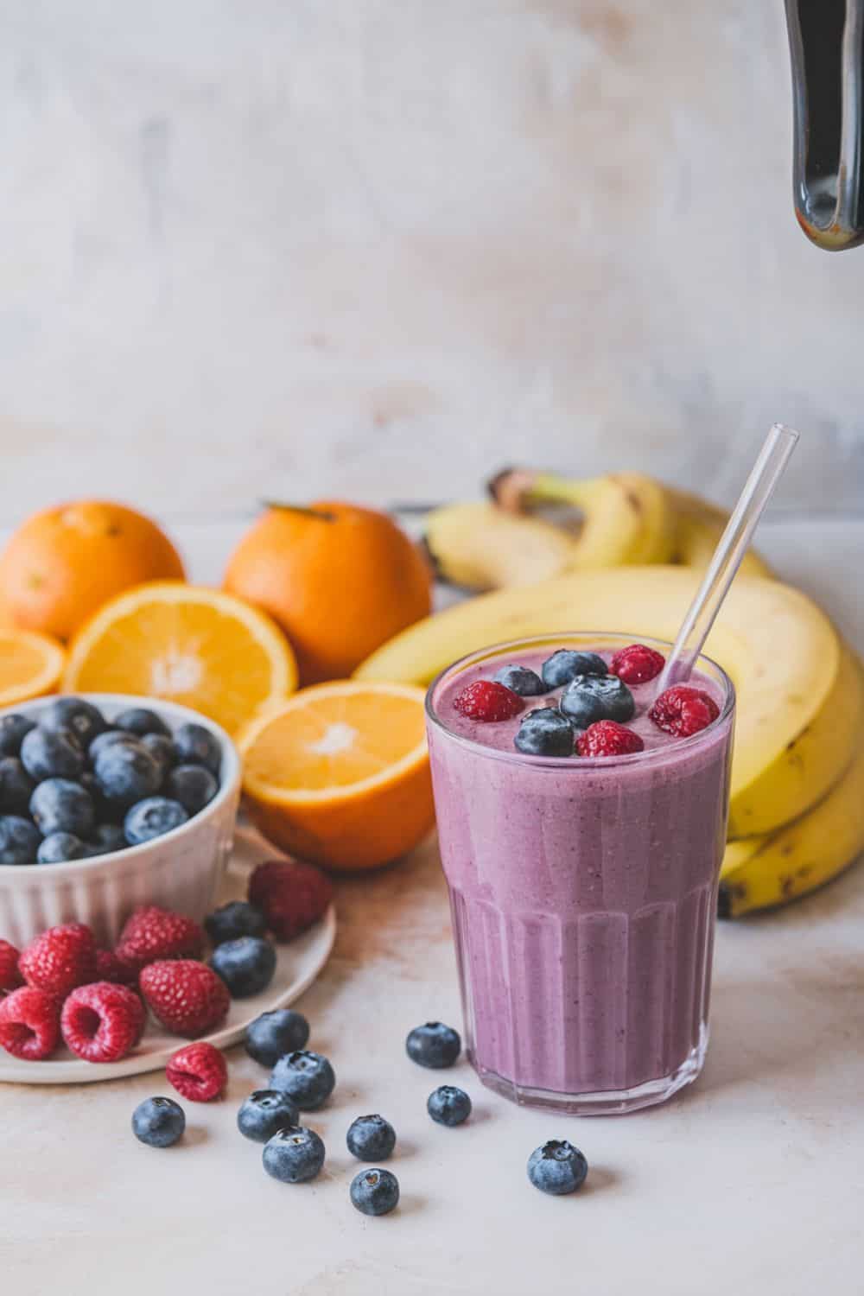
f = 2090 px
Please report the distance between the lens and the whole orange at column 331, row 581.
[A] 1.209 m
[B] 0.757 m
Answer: [B] 0.757 m
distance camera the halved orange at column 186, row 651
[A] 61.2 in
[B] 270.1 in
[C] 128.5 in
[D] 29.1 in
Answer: [D] 29.1 in
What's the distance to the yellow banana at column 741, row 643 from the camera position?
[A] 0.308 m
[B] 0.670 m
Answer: [B] 0.670 m
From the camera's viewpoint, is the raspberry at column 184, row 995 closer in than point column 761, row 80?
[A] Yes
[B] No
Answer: [A] Yes
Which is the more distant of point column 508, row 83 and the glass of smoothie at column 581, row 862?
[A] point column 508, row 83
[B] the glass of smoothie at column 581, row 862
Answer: [A] point column 508, row 83
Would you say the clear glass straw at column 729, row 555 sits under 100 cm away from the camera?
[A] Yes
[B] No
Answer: [A] Yes
